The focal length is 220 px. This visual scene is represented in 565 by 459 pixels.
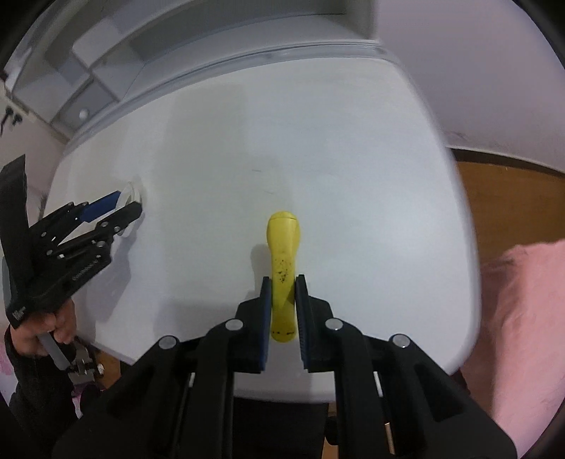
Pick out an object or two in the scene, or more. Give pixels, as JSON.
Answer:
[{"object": "ring", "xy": [131, 188]}]

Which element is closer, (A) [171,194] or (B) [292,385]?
(B) [292,385]

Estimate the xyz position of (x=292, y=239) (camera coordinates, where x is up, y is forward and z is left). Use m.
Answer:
(-0.004, 0.116, -0.005)

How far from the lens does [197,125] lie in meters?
0.193

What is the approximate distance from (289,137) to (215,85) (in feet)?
0.435

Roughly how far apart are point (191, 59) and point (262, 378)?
1.372 feet

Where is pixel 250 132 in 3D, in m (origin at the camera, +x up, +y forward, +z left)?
(0.088, 0.179, 0.029)

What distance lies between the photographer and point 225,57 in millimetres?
224

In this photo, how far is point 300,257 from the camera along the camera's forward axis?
148mm

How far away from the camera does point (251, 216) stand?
16.0 cm

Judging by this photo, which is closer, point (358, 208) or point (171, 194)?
point (358, 208)

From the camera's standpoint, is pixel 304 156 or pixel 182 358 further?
pixel 304 156

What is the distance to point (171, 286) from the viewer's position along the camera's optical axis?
0.157 metres

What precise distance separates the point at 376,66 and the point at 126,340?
40.2cm

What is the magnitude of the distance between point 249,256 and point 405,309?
0.390 feet

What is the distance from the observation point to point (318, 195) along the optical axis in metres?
0.156

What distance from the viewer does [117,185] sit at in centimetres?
19.6

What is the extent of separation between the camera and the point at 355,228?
0.146 metres
